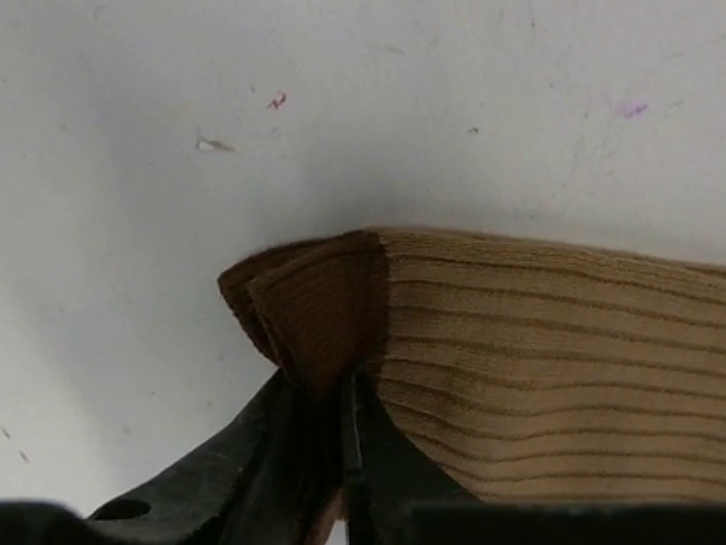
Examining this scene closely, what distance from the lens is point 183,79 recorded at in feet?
0.393

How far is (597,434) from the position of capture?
152 mm

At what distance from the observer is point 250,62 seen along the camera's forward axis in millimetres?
119

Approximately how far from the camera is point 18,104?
0.395 feet

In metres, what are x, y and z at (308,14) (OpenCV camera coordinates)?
(-0.009, -0.044, 0.116)

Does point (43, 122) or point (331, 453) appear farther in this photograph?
point (331, 453)

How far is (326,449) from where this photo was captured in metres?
0.144

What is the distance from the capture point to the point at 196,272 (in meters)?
0.138

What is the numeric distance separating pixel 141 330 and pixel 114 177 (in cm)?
3.4

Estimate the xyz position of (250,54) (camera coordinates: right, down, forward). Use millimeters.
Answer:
(-20, -38, 118)

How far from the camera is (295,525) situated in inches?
5.39

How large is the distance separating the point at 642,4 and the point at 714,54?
0.017m

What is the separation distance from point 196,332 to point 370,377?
39 millimetres

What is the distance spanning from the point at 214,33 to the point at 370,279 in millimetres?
55

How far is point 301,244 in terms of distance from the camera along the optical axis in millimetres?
136

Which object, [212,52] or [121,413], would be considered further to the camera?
[121,413]

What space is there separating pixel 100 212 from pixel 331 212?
0.147ft

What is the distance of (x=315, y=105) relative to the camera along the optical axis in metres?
0.123

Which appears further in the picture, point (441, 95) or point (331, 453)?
point (331, 453)

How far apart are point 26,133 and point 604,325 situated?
0.119m

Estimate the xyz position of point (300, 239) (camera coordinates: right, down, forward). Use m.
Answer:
(-0.013, -0.006, 0.135)
